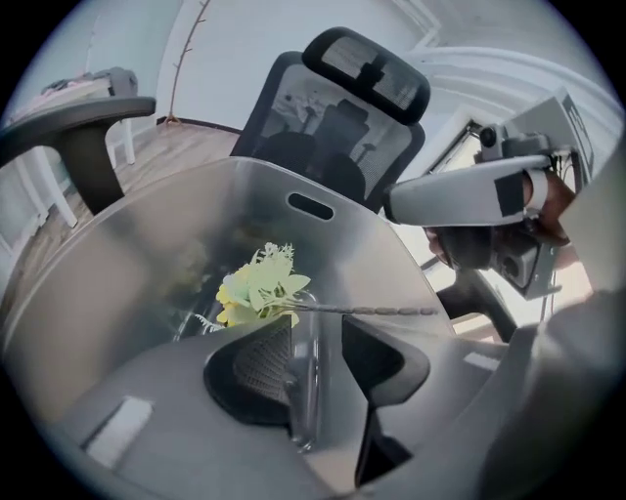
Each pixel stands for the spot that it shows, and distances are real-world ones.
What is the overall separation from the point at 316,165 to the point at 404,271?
327 mm

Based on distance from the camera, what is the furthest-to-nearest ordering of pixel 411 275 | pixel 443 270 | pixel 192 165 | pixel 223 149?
1. pixel 223 149
2. pixel 443 270
3. pixel 192 165
4. pixel 411 275

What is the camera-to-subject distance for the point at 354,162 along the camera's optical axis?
0.367 meters

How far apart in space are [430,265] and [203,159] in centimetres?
250.4

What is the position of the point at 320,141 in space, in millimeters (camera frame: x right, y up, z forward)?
(13, 275, 337)

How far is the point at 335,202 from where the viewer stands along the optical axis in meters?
0.235

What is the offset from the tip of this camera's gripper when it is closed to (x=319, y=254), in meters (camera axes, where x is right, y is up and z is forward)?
(0.001, 0.037, 0.190)

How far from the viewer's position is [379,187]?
398 millimetres

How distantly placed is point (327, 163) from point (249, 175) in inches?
9.37

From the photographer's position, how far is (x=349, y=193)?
39.5 cm

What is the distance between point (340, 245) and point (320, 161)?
0.237 m

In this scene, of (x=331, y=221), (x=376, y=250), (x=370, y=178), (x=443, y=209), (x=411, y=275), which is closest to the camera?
(x=443, y=209)

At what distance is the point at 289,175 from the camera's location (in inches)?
8.19

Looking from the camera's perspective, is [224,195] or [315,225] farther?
[315,225]

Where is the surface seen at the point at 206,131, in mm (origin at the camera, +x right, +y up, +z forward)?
(-1493, 1590, 1446)

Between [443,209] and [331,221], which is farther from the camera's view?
[331,221]

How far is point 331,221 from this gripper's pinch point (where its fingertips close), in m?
0.176

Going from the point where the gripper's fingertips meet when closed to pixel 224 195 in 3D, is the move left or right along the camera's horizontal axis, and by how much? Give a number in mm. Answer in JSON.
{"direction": "left", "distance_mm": 129}

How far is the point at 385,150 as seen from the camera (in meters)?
0.360

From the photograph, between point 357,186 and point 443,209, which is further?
point 357,186

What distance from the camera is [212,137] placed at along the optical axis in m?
1.410

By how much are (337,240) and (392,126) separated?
388 mm

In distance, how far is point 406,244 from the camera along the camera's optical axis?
5.460ft

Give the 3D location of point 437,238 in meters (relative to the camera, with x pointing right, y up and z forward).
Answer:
(0.095, 0.006, 0.095)

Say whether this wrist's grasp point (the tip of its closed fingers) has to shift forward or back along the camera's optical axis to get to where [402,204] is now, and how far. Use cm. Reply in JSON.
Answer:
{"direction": "back", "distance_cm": 3.8}

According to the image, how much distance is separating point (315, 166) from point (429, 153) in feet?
5.808

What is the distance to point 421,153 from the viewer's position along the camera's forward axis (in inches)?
49.41
